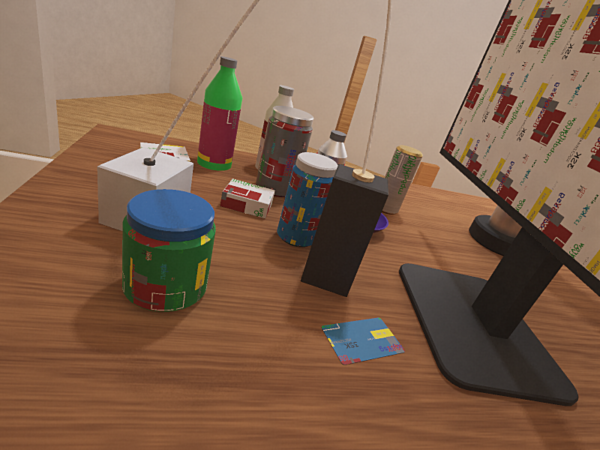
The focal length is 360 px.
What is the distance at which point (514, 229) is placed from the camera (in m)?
0.694

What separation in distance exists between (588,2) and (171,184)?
53.1cm

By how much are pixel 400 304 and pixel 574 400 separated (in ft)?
0.679

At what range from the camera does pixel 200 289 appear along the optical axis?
381 millimetres

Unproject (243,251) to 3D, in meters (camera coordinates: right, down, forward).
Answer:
(-0.079, 0.037, 0.497)

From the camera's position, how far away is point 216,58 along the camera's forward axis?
0.383 metres

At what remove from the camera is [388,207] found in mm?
725

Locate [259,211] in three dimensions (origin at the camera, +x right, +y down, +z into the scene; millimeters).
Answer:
(-66, -23, 586)

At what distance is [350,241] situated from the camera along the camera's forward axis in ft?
1.401

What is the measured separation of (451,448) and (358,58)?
177.4 centimetres

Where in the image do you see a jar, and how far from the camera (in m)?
(166, 249), 0.325 m

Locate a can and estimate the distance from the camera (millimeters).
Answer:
[400,176], 693 millimeters

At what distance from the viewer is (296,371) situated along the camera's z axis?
34.7cm

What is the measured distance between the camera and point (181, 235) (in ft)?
1.071

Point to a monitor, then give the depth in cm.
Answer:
[536, 180], 41.9 cm

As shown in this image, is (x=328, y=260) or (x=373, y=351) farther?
(x=328, y=260)

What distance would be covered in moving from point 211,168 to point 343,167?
0.362 metres

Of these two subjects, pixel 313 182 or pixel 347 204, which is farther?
pixel 313 182

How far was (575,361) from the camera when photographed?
0.470 metres

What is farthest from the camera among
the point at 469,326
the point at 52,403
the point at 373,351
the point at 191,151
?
the point at 191,151
